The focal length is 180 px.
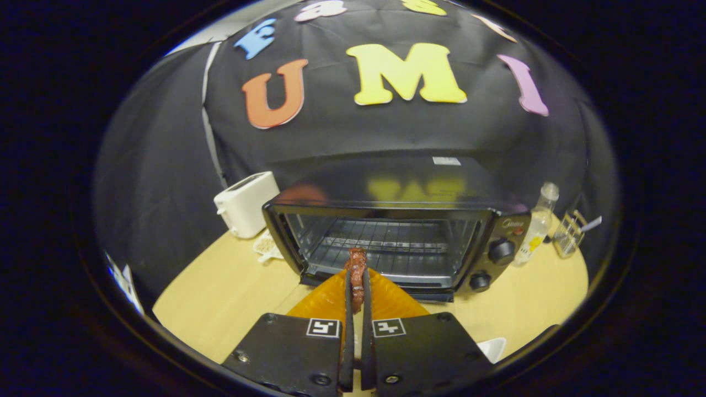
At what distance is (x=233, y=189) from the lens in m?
0.524

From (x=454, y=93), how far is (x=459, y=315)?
0.639 metres

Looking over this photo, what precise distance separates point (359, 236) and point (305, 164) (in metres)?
0.370

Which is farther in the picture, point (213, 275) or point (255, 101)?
point (255, 101)

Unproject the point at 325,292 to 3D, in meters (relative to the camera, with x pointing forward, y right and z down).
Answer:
(0.101, -0.019, 0.067)

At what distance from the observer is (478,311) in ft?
0.608

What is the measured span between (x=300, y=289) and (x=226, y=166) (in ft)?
2.122

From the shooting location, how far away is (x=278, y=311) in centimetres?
24.7

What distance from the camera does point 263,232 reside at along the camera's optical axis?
51.4cm

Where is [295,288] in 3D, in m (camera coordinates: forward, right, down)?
(0.300, -0.116, 0.194)

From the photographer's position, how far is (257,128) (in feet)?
1.754

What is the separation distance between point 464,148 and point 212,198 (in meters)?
0.994

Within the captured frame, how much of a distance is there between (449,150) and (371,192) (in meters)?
0.420

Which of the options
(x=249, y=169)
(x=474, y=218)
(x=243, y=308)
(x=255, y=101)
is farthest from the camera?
(x=249, y=169)

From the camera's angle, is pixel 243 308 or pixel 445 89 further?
pixel 445 89

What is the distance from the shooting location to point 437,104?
419 mm

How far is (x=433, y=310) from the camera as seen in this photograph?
217 mm

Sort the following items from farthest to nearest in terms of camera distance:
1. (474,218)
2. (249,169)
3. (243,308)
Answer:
(249,169) > (243,308) > (474,218)

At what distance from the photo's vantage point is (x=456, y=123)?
0.431 meters

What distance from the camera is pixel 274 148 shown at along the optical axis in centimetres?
57.2

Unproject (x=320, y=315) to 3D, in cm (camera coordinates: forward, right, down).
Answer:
(7.4, -1.8, 6.8)

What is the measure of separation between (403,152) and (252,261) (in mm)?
563

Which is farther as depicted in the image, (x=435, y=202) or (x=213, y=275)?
(x=213, y=275)
